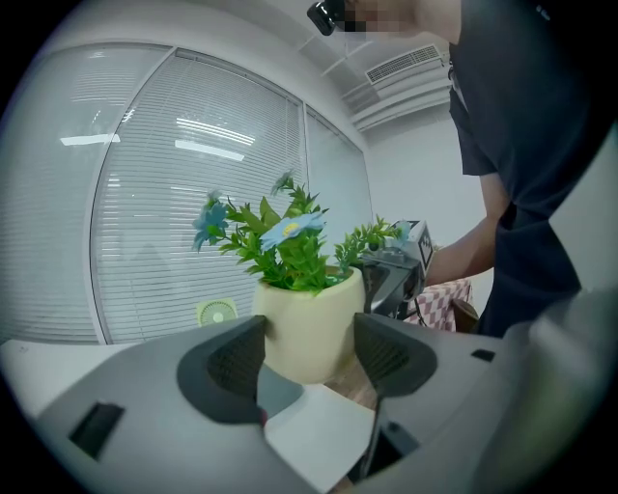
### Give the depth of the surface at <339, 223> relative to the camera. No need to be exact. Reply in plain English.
Seen from the camera, the surface at <339, 223> lies at a depth of 931 millimeters.

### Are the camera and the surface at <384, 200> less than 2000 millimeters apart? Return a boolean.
True

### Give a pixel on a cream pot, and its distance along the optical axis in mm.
<309, 314>, 74 millimeters

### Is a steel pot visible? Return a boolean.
False

